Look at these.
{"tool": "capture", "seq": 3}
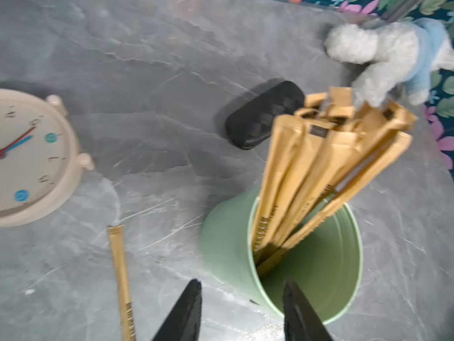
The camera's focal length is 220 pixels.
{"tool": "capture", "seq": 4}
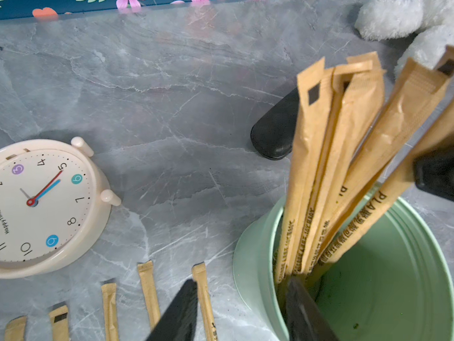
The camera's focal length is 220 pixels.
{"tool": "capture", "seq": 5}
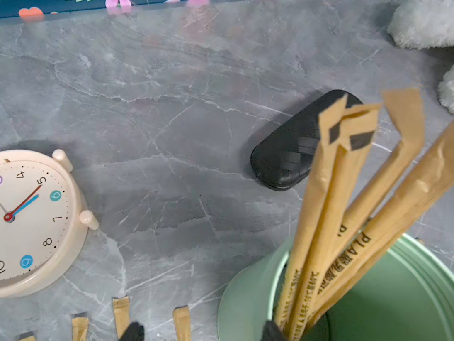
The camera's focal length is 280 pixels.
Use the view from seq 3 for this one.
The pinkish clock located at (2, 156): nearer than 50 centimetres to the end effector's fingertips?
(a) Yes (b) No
a
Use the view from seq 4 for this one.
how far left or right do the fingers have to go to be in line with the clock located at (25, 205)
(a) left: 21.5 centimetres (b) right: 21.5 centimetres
a
